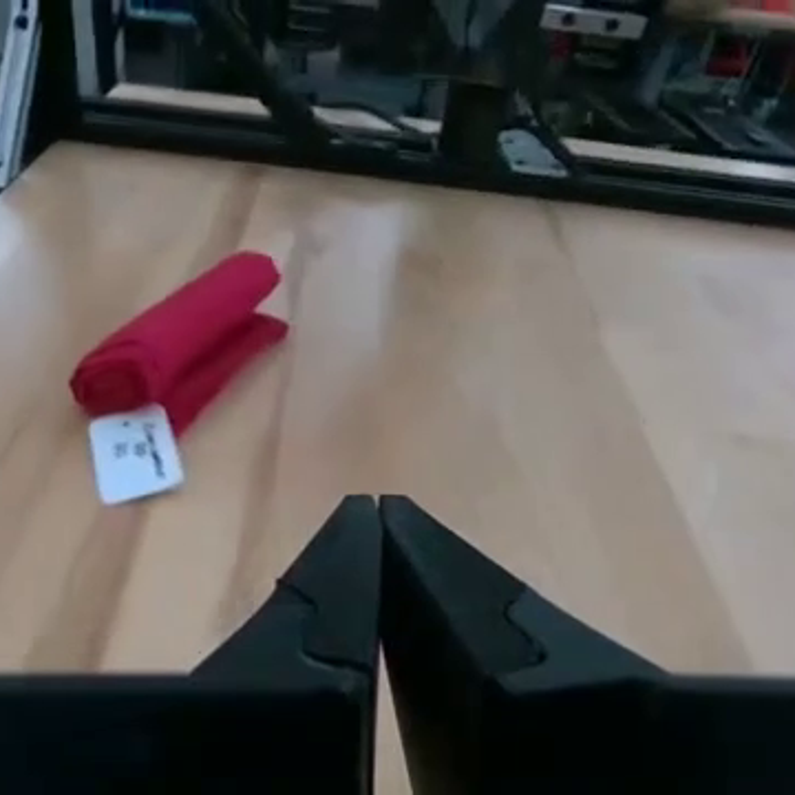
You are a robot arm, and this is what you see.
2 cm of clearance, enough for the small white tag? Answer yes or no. No
